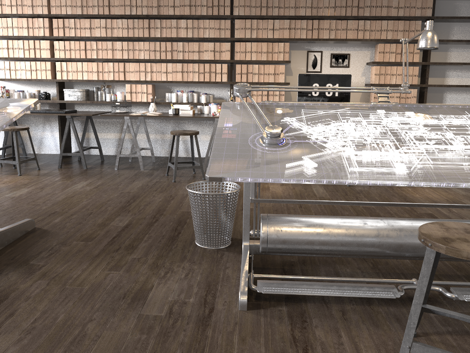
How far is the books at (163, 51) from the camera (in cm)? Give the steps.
Opposite edges: (163, 41), (163, 59)
True size ≈ 22.8 cm
Size in the image = 59 - 41 = 18 px
Focal length ≈ 410 px
Depth = focal length · true size / size in the image = 410 · 22.8 / 18 = 519.3 cm
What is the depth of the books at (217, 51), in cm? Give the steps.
Opposite edges: (217, 42), (217, 59)
True size ≈ 22.6 cm
Size in the image = 59 - 42 = 17 px
Depth = focal length · true size / size in the image = 410 · 22.6 / 17 = 545.1 cm
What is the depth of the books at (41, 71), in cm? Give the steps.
Opposite edges: (40, 61), (41, 78)
True size ≈ 23.1 cm
Size in the image = √((41 - 40)² + (78 - 61)²) = 17 px
Depth = focal length · true size / size in the image = 410 · 23.1 / 17 = 557.1 cm
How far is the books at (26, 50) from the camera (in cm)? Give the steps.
Opposite edges: (25, 40), (27, 57)
True size ≈ 23.3 cm
Size in the image = √((27 - 25)² + (57 - 40)²) = 17 px
Depth = focal length · true size / size in the image = 410 · 23.3 / 17 = 561.9 cm
